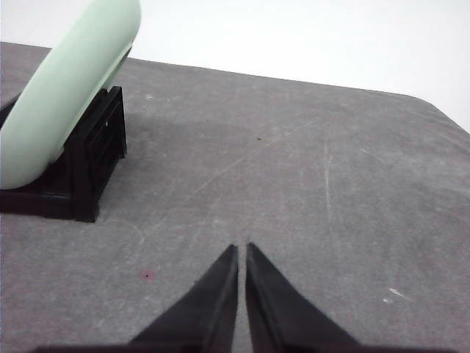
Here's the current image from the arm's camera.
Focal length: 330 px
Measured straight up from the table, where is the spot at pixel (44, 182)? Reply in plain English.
Its height is 29 mm.

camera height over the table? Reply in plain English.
It's 207 mm up.

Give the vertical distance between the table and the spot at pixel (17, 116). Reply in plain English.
Its height is 111 mm.

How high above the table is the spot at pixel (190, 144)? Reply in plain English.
Its height is 0 mm.

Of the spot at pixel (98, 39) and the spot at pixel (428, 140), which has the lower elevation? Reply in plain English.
The spot at pixel (428, 140) is lower.

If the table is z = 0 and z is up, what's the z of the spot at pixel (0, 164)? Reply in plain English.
It's 76 mm up.

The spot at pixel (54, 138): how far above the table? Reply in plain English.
It's 89 mm up.

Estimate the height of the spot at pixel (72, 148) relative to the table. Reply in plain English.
It's 71 mm up.

